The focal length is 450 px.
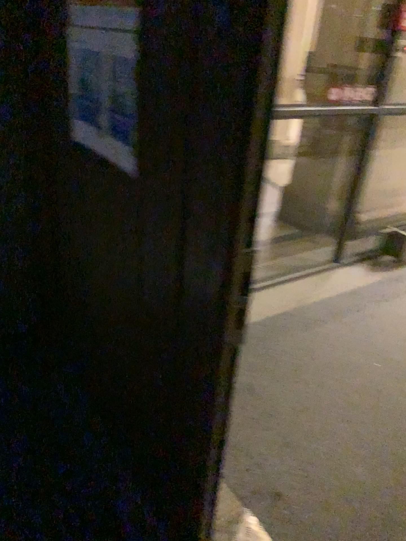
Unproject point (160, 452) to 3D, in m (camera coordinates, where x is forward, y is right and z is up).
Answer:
(1.28, -0.12, -0.53)

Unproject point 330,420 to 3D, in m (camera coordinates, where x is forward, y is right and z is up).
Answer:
(2.00, 0.57, -0.70)

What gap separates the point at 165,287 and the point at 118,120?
43 centimetres

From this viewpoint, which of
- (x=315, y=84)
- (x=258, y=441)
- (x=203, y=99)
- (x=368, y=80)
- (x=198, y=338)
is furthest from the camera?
(x=315, y=84)

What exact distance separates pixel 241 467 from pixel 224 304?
119 cm

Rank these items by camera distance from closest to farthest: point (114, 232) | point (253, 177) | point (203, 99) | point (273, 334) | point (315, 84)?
point (253, 177) → point (203, 99) → point (114, 232) → point (273, 334) → point (315, 84)

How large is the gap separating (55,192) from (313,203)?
2.92 m

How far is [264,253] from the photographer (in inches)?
137

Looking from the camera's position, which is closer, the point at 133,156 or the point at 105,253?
the point at 133,156

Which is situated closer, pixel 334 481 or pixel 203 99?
pixel 203 99

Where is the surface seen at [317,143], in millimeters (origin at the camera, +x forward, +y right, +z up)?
(3979, 1020, 1073)

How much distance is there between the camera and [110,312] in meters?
1.40

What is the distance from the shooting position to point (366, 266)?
3.47 meters

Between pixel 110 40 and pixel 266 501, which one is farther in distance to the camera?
pixel 266 501

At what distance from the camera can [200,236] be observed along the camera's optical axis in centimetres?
86

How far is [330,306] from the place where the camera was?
9.45 ft

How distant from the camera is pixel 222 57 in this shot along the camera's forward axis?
697 millimetres

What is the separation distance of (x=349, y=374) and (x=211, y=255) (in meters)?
1.75

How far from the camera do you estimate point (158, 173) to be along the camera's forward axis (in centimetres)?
95

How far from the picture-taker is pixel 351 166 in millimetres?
3791

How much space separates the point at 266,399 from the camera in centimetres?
209

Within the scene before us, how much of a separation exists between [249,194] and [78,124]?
78cm

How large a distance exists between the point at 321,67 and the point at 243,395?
2860 mm
